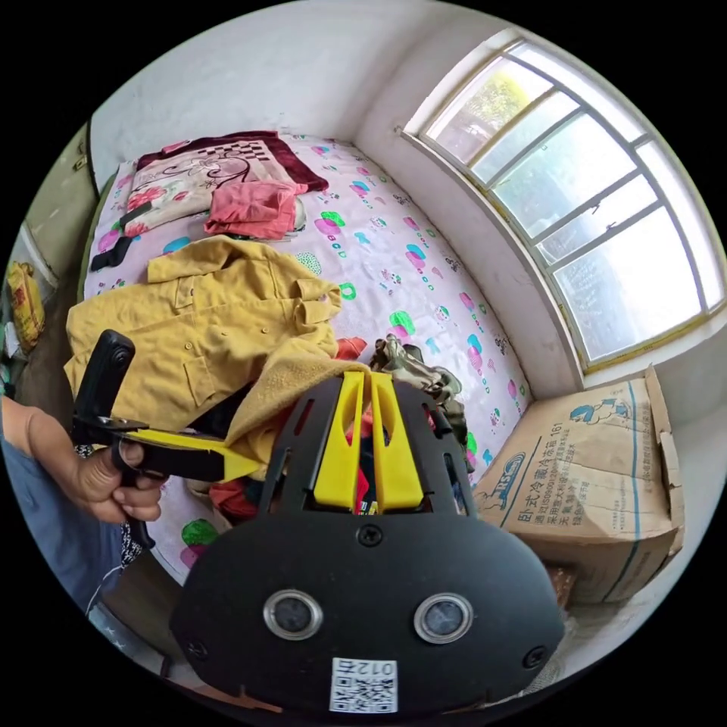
Prompt: How far back from the lens is the surface at x=391, y=314? Use a full sentence.
Response: The image puts the surface at x=391, y=314 at a depth of 41.4 inches.

Prompt: Measure the straight-line distance from the surface at x=509, y=447 to the surface at x=391, y=314. Use a full sentence.
Response: Taking depth into account, the surface at x=509, y=447 and the surface at x=391, y=314 are 44.2 inches apart.

Prompt: Is the surface at x=454, y=214 farther from the camera than the surface at x=402, y=335, or is it the other way around? Use a full sentence.
Response: Of the surface at x=454, y=214 and the surface at x=402, y=335, the more remote from the camera is the surface at x=454, y=214.

